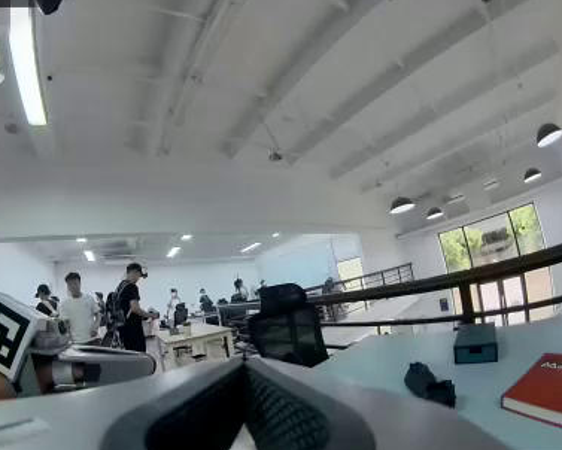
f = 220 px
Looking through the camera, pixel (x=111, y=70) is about 177 cm away.
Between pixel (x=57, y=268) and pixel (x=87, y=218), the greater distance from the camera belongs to pixel (x=57, y=268).
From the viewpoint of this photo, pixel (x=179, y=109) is 240 cm away.
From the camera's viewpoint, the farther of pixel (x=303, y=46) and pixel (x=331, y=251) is pixel (x=331, y=251).
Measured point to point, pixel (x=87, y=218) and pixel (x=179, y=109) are 186 cm apart.
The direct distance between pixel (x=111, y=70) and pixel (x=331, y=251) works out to 574 cm.
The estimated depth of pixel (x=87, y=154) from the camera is 252 cm.
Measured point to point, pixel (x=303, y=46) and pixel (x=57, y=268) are 718 cm apart.
